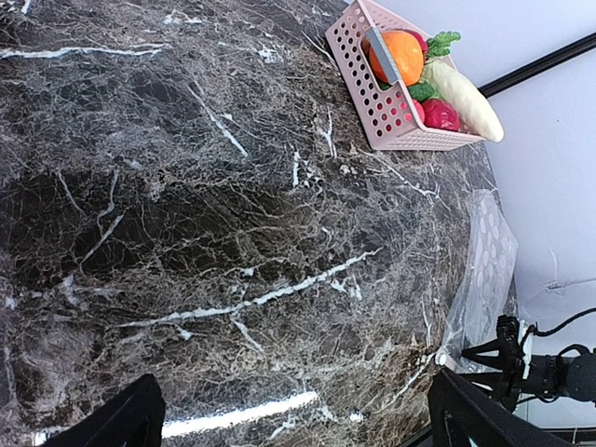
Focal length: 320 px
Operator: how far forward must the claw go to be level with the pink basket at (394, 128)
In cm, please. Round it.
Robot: 30
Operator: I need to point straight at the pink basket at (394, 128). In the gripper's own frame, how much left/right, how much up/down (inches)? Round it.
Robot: right: 5, up: 2
